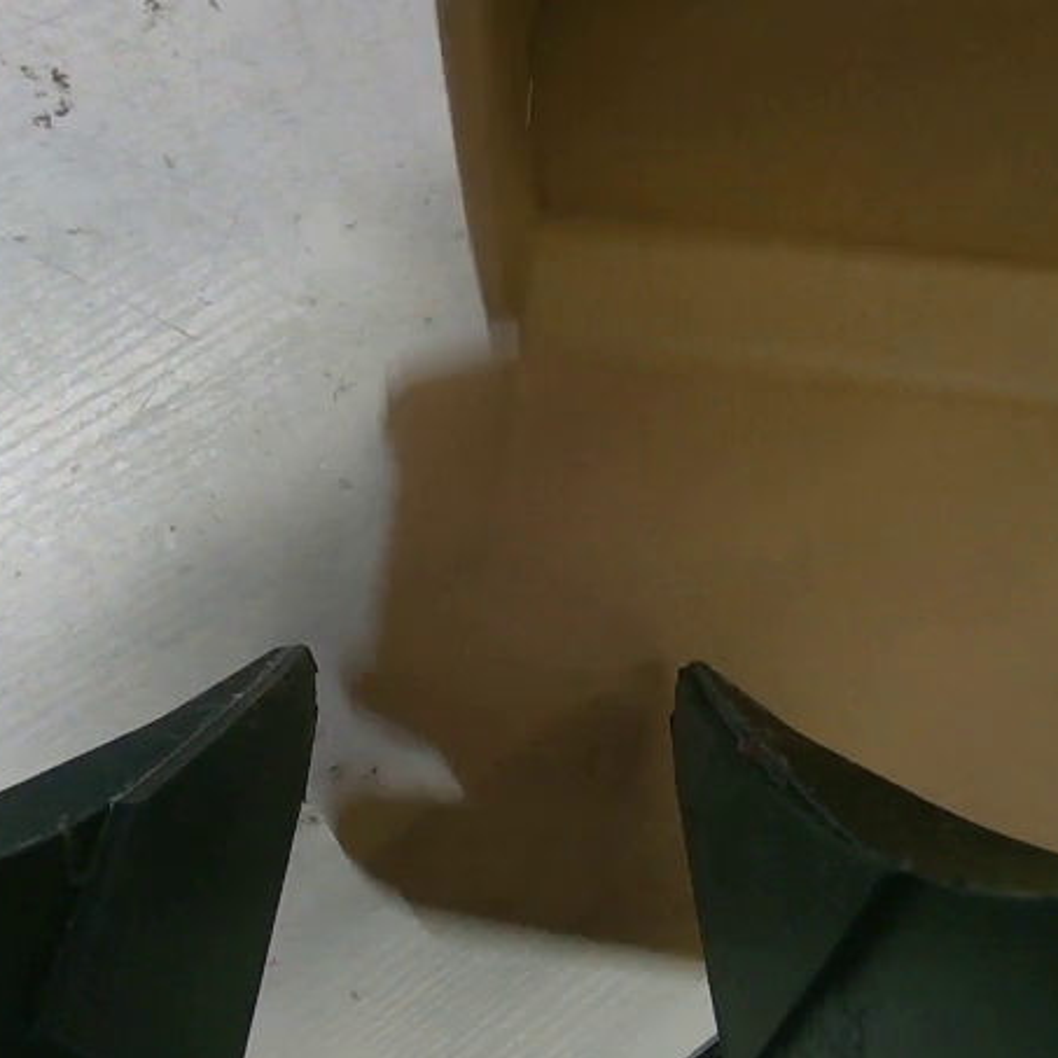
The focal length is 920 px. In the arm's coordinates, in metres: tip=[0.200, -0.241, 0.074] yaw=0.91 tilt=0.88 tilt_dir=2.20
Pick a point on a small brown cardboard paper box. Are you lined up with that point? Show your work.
Small brown cardboard paper box: at (886, 293)
Where the gripper would land, going straight down: (421, 636)
Error right in the image ≈ 0.093 m
Error up in the image ≈ 0.073 m
Image right, in the arm's axes = (cos(yaw), sin(yaw)) = (cos(0.91), sin(0.91)) = (0.614, 0.790)
Image up, in the arm's axes = (-sin(yaw), cos(yaw)) = (-0.790, 0.614)
Move = error right × image right + error up × image up = 0.093 × (0.614, 0.790) + 0.073 × (-0.790, 0.614) = (-0.001, 0.118) m
Goal = tip + move = (0.200, -0.241) + (-0.001, 0.118) = (0.199, -0.123) m
Length of the move = √((-0.001)² + 0.118²) = 0.118 m
Lined up (within 0.02 m)? 0.118 ≥ 0.02, so no
